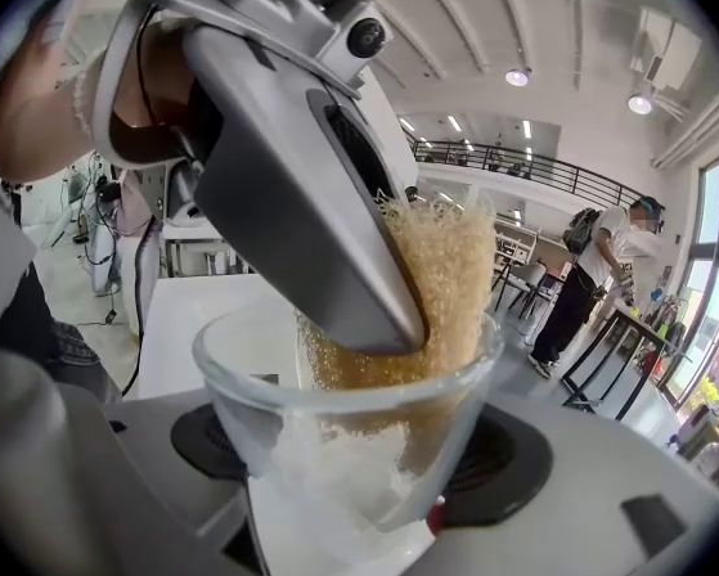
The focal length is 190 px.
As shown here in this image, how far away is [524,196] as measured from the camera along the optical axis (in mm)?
3788

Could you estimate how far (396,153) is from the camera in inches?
132.81

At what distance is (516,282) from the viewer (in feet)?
7.021

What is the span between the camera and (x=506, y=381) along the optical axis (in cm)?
105.7

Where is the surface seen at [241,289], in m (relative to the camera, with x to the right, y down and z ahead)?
(-0.327, 0.007, 0.487)

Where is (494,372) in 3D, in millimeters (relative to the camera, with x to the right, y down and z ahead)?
(922, 580, 1128)

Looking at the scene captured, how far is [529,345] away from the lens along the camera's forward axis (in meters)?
1.577

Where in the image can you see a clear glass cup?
(355,426)

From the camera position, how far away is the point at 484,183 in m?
4.409

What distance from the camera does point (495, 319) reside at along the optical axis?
6.492 feet

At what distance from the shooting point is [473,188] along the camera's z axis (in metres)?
4.659
